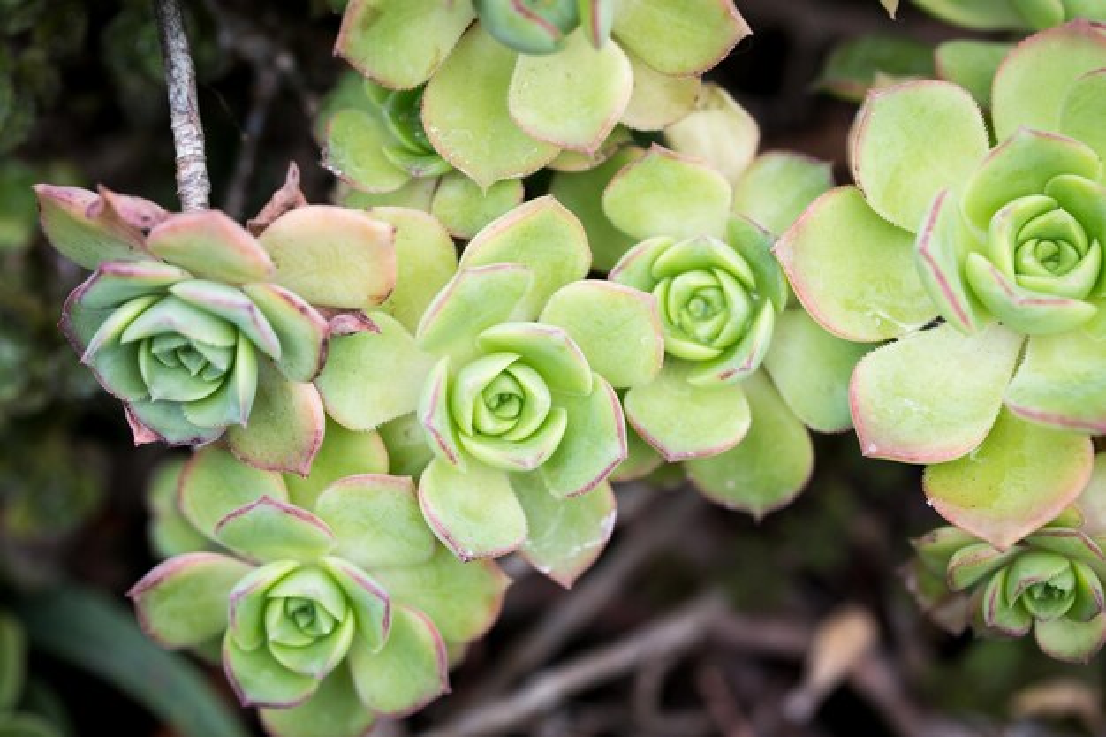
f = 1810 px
Is the width of the aeonium rosette located at (506, 389) above 200 mm?
Nope
Longest visible extent of the succulent plant located at (716, 304)?
104 mm
how far is the fleshy leaf located at (1011, 481) from the aeonium rosette located at (506, 389) in real life
128 mm
What is the distance between the camera and the aeonium rosette located at (506, 389)?
449 mm
How far is the fleshy leaf located at (1011, 481) from where the picture was taken?
452 mm
